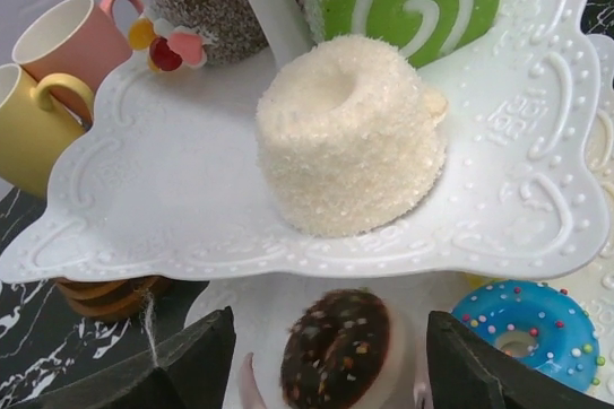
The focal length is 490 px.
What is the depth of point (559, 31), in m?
0.13
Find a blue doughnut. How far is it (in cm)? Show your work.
Location: (512, 305)
Opposite edges: (479, 288), (603, 362)
Apparent size = √((603 − 479)² + (362 − 288)²) = 144 px
Real size ≈ 5.9 cm
Depth = focal length × real size ÷ apparent size = 490 × 5.9 ÷ 144 = 20.1 cm
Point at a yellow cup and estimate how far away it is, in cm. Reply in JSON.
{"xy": [7, 124], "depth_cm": 36.0}
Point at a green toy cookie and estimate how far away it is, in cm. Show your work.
Location: (399, 19)
Opposite edges: (312, 28), (490, 28)
Apparent size = 490 − 312 = 178 px
Real size ≈ 5.4 cm
Depth = focal length × real size ÷ apparent size = 490 × 5.4 ÷ 178 = 14.9 cm
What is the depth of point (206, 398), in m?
0.12
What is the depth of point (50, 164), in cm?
39.4
